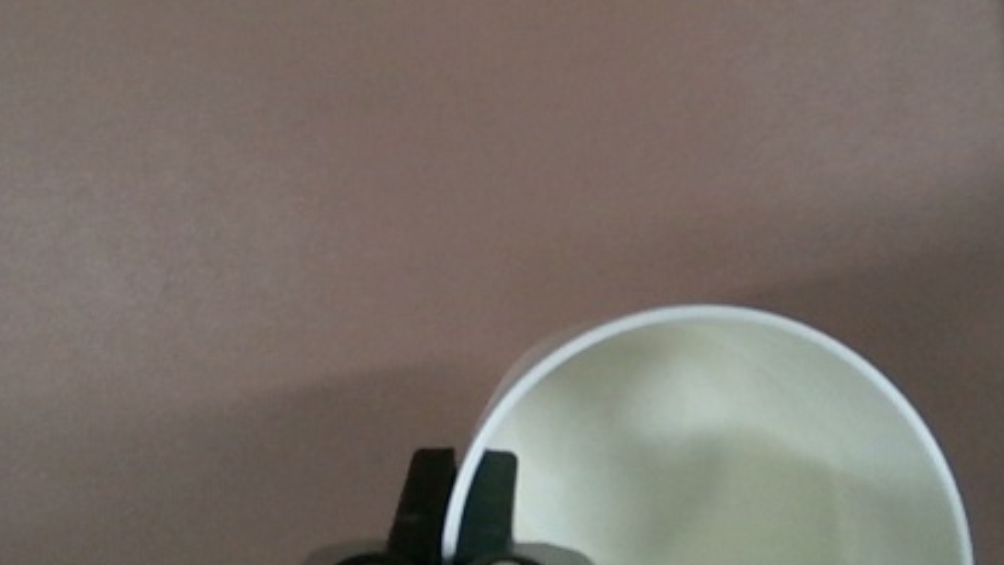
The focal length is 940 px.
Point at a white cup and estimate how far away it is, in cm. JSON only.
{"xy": [713, 443], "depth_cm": 20.2}
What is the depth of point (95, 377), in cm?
29.5
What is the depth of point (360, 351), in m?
0.30
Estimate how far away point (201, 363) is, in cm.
29.6
